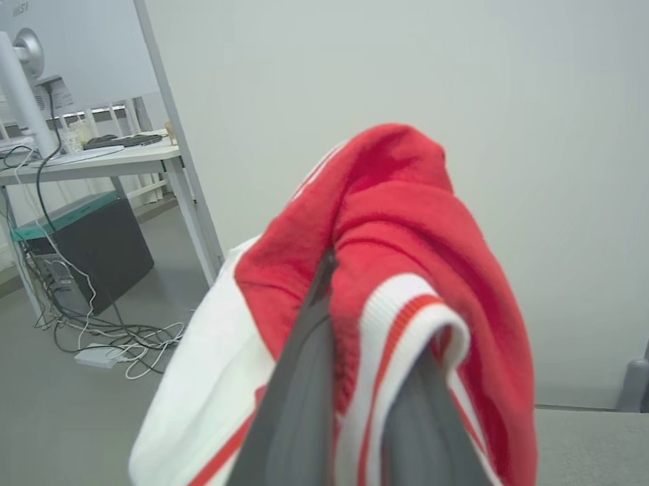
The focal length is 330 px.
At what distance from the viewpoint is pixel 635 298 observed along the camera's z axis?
576 millimetres

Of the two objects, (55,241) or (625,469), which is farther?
(55,241)

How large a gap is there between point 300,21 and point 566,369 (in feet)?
3.001

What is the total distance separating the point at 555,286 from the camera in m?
0.623

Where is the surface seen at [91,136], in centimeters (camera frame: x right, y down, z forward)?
(-75.4, -34.9, 113.3)

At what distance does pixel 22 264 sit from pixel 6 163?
2.027ft

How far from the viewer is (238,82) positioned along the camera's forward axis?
657mm

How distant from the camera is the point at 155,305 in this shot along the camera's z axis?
1.669 meters

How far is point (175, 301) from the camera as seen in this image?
1.662m

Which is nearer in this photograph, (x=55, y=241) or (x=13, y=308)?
(x=55, y=241)

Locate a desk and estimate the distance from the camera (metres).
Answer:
(66,163), 0.991 metres

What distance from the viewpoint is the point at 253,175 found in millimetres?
742

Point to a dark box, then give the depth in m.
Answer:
[92,243], 1.618 m

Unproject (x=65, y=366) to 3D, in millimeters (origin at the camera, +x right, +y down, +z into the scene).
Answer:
(-1012, 485, 1390)

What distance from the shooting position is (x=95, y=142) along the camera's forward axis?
3.695 ft

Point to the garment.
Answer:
(403, 223)

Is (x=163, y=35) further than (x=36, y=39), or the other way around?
(x=36, y=39)

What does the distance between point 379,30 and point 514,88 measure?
247mm

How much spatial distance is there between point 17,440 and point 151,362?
42.5 centimetres

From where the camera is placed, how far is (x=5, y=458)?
1.048 metres
